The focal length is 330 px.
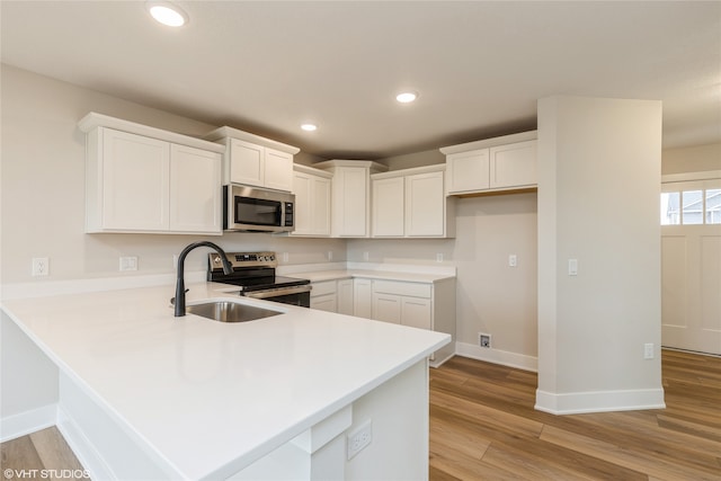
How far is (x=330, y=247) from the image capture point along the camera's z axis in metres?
4.62

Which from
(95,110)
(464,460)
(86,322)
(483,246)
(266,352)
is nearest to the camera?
(266,352)

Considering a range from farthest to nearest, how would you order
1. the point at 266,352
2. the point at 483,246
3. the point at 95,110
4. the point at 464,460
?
the point at 483,246, the point at 95,110, the point at 464,460, the point at 266,352

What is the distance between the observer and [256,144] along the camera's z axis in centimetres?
317

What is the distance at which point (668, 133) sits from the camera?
3426 millimetres

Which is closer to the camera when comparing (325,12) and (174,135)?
(325,12)

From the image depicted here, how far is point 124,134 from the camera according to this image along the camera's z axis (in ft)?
7.82

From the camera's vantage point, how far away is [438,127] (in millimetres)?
3344

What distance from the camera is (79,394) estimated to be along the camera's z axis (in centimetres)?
203

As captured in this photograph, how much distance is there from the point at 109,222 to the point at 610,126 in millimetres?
3790

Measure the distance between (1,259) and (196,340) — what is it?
1860 mm

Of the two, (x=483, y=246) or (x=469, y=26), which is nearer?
(x=469, y=26)

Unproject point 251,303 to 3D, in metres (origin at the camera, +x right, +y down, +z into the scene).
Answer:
(-0.67, 0.39, 2.05)

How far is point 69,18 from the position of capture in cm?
173

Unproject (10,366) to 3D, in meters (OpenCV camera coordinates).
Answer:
(-2.32, 0.84, 2.22)

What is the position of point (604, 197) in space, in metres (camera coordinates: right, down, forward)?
(1.92, -0.34, 2.63)

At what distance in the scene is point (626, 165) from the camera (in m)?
2.65

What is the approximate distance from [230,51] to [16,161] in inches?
62.8

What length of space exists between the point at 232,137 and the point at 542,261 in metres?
2.82

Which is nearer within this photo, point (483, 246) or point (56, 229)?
point (56, 229)

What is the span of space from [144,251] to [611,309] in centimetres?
378

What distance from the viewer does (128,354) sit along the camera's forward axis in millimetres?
1122

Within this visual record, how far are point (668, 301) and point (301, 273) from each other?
14.6 ft
